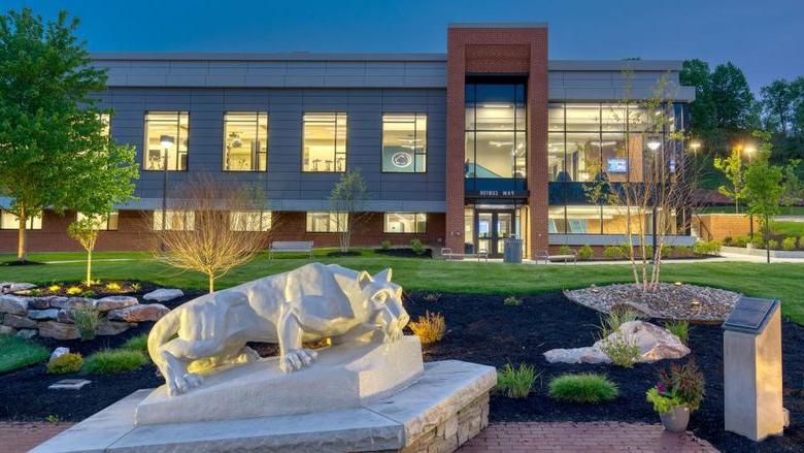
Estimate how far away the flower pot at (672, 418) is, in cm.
495.3
